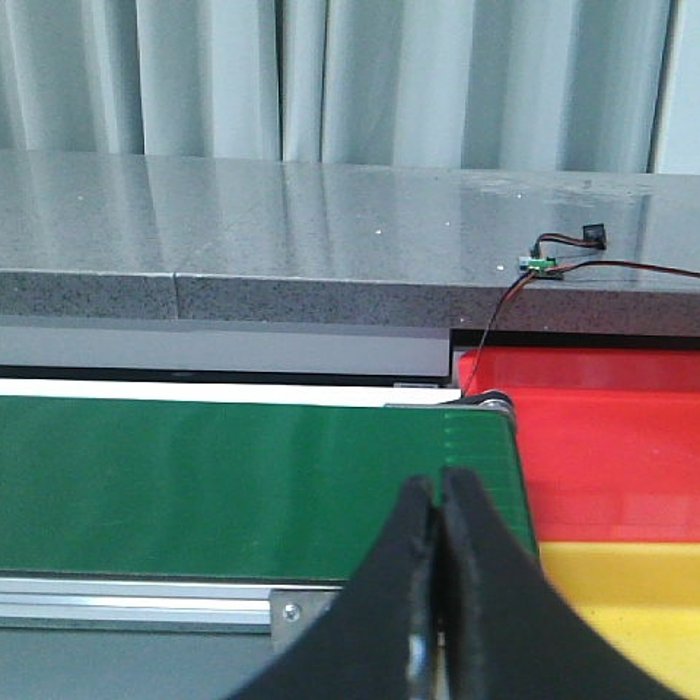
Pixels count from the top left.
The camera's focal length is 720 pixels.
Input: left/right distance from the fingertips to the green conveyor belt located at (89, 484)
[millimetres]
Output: 169 mm left
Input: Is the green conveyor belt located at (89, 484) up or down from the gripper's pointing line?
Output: down
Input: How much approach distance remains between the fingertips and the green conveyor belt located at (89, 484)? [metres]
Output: 0.199 m
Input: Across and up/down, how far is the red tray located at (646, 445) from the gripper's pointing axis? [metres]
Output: 0.150 m right, then 0.191 m down
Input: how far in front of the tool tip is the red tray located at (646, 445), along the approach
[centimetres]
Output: 36.7 cm
